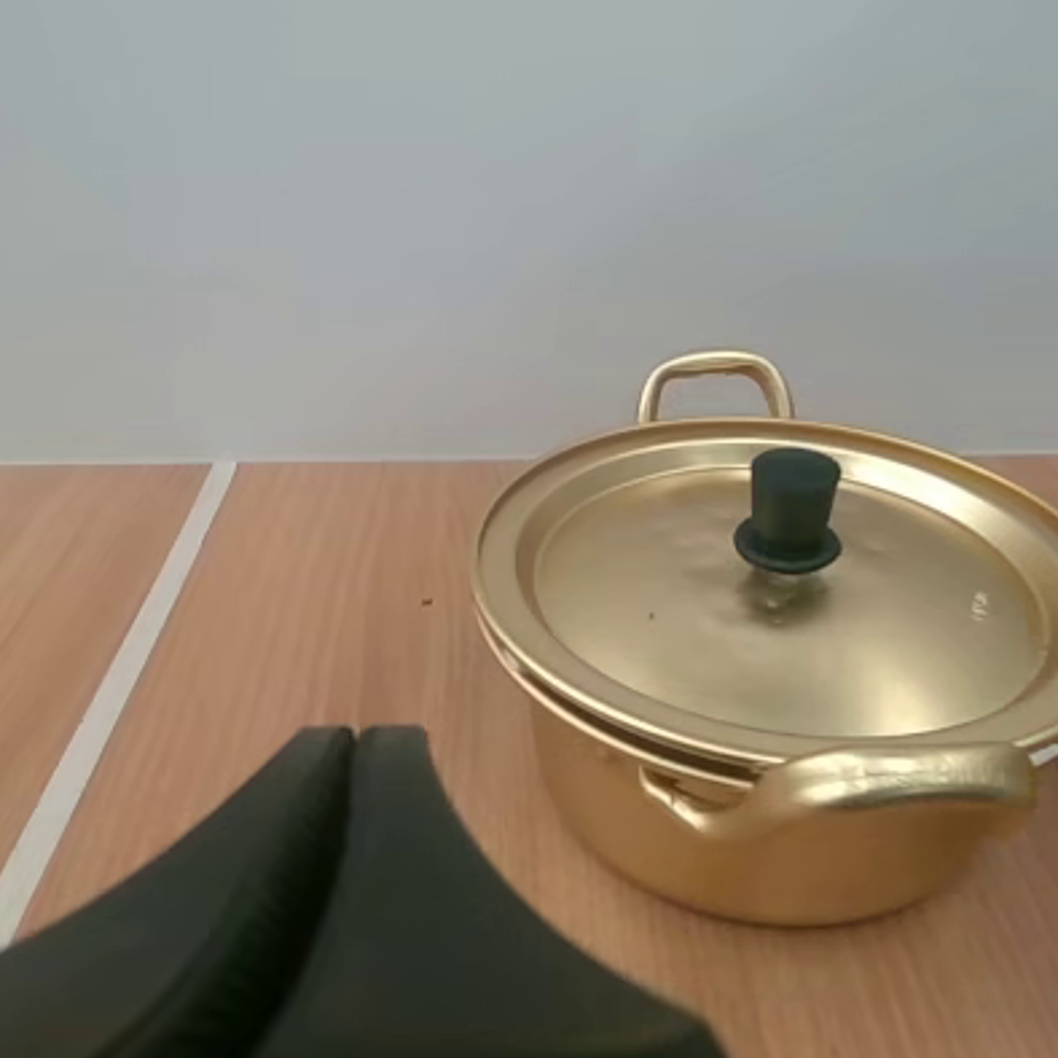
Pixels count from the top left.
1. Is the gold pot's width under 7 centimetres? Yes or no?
no
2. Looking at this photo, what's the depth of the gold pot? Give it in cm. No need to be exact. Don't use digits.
twenty-four centimetres
